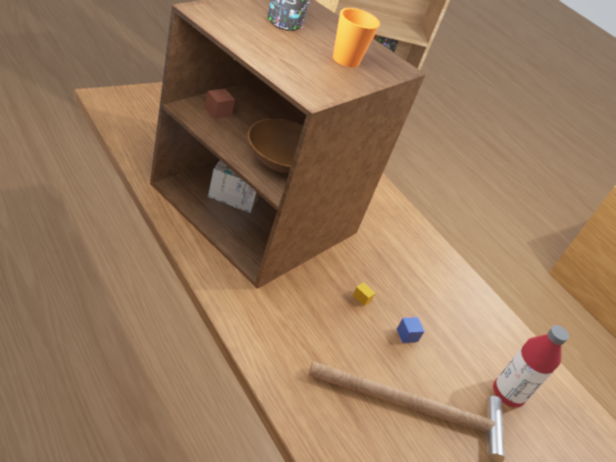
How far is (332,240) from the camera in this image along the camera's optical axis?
4.161 feet

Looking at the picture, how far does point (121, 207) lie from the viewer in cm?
231.6

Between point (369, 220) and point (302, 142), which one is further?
point (369, 220)

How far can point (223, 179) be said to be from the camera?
1250 mm

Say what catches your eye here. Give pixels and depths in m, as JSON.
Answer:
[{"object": "cube", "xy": [219, 103], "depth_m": 1.143}, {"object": "bowl", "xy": [275, 142], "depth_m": 1.145}]

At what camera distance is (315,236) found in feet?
3.912

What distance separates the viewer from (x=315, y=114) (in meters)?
0.909

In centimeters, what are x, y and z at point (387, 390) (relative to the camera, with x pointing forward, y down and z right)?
(103.5, 26.1, 13.0)

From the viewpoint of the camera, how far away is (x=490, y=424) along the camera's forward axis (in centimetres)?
104.0

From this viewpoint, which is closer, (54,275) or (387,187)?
(387,187)

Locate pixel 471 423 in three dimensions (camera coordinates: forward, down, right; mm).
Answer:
(1038, 317, 268)

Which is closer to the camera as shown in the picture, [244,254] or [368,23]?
[368,23]

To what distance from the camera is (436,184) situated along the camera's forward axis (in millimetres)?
2970

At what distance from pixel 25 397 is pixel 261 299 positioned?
0.940 metres

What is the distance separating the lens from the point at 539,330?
7.959 feet

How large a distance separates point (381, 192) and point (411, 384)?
1.722ft

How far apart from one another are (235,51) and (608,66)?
4.528 meters

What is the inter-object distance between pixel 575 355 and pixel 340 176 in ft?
5.532
